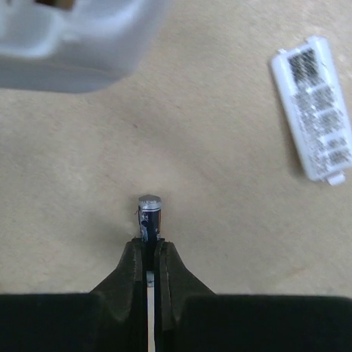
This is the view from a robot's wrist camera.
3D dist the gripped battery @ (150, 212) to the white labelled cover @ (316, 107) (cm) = 8
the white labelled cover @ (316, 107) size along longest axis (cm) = 6
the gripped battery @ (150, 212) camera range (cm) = 14
